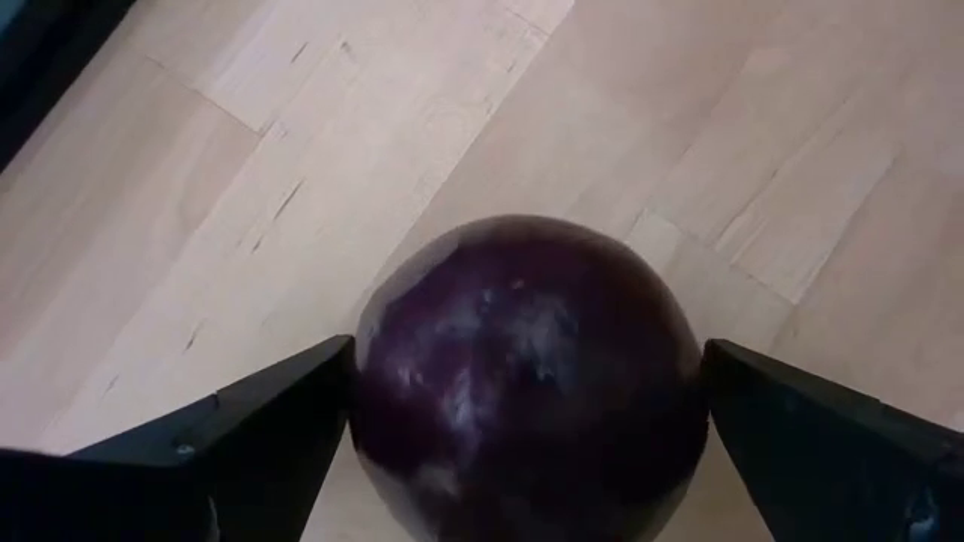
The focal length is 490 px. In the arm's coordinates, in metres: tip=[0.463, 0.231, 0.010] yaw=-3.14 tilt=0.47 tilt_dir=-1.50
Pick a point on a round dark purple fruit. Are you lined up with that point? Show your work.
Round dark purple fruit: at (526, 375)
Going straight down, the gripper lands at: (531, 360)
Error right in the image ≈ -0.002 m
Error up in the image ≈ 0.000 m
Image right, in the arm's axes = (cos(yaw), sin(yaw)) = (cos(-3.14), sin(-3.14)) = (-1.000, -0.002)
Image up, in the arm's axes = (-sin(yaw), cos(yaw)) = (0.002, -1.000)
Move = error right × image right + error up × image up = -0.002 × (-1.000, -0.002) + 0.000 × (0.002, -1.000) = (0.002, 0.000) m
Target = tip + move = (0.463, 0.231) + (0.002, 0.000) = (0.465, 0.231) m
Length of the move = √(0.002² + 0.000²) = 0.002 m
Lined up (within 0.02 m)? 0.002 < 0.02, so yes
